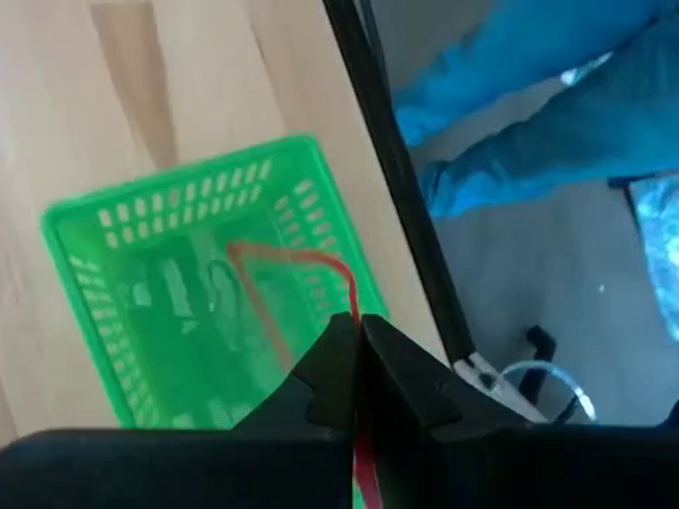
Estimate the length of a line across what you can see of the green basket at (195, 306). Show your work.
Actual size: about 11.3 cm
Edges: (84, 338), (354, 230)
Size in the image = sqrt((354 - 84)^2 + (338 - 230)^2) = 291 px
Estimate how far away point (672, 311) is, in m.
1.626
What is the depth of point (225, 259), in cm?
23.4
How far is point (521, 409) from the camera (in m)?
0.255
